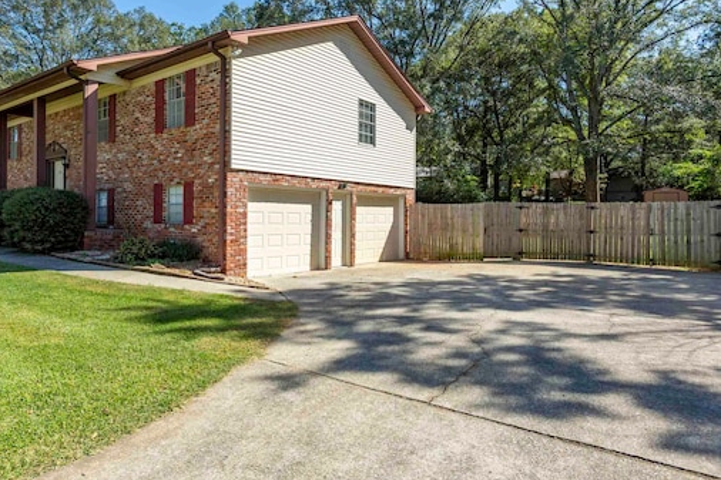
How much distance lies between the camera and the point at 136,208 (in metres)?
12.2

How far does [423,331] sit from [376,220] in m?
8.97

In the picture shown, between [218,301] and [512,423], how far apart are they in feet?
16.2

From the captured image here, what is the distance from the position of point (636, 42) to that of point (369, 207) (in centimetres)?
1436

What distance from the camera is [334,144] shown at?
12.5 m

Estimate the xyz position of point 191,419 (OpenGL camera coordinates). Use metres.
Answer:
(-1.26, -1.33, -3.44)

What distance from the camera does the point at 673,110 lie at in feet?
59.7

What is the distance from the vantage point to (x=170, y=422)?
11.1 ft

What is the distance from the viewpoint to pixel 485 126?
23956 millimetres

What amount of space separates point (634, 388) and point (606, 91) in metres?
19.2

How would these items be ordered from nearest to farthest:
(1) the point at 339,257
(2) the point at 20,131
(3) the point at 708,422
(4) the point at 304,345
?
(3) the point at 708,422, (4) the point at 304,345, (1) the point at 339,257, (2) the point at 20,131

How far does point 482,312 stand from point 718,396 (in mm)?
3220

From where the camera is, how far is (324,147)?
479 inches

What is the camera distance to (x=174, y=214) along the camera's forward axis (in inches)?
442

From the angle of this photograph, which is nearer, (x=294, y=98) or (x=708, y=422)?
(x=708, y=422)

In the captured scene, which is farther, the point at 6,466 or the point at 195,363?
the point at 195,363

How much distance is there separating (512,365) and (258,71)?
8524mm

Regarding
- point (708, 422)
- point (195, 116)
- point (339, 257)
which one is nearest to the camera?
point (708, 422)

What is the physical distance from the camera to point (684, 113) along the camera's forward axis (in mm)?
18121

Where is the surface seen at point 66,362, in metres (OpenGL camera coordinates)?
(-2.77, -1.15, -4.28)

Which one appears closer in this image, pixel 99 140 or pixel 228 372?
pixel 228 372

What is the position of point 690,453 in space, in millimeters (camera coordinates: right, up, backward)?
(2064, -1337, -3100)

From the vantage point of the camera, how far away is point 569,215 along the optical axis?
14691 millimetres
